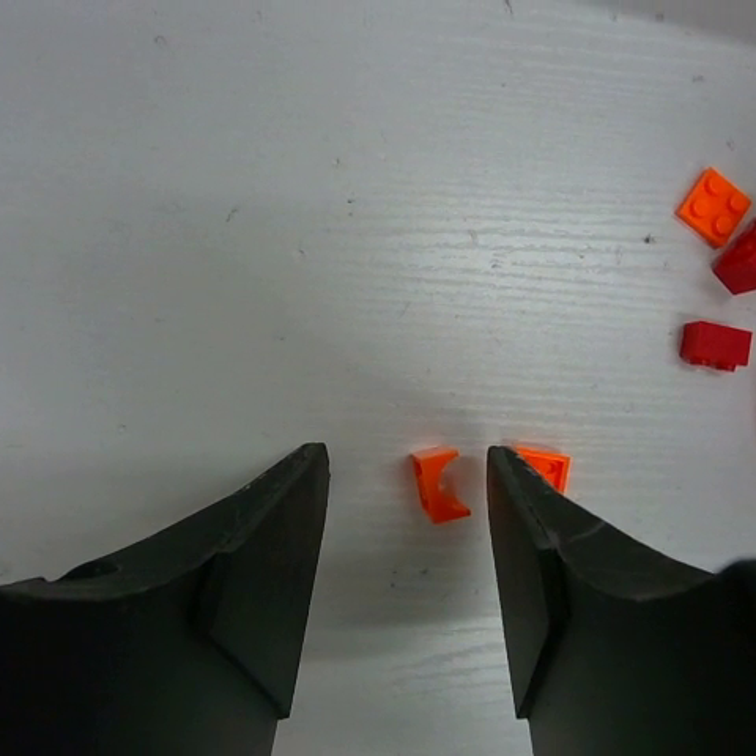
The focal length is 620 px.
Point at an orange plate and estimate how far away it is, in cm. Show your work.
Position in the image: (714, 205)
Endpoints: (694, 230), (733, 184)
Size in the image = √((733 - 694)² + (230 - 184)²) = 60 px
Real size ≈ 1.7 cm
Distance = focal length · real size / size in the image = 620 · 1.7 / 60 = 17.6 cm
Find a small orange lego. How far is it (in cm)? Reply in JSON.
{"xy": [437, 484], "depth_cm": 15.3}
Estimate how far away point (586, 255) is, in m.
0.166
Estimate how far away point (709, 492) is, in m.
0.172
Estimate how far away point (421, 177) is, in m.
0.159
